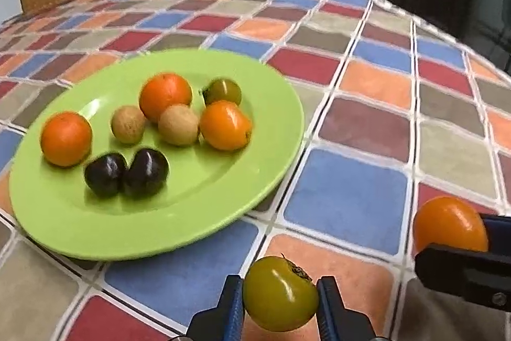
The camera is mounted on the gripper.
<question>is a 70 mm opening between the fingers wide enough for the yellow-green persimmon? Answer in JSON.</question>
<answer>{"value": true}</answer>
<question>Relative to the yellow-green persimmon, tell me if the green plate at pixel column 189, row 225 is right or left in the image. Answer in JSON.</question>
<answer>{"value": "left"}</answer>
<question>Compared to the green plate at pixel column 189, row 225, is the yellow-green persimmon down or up on screen? Answer in JSON.</question>
<answer>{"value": "down"}</answer>
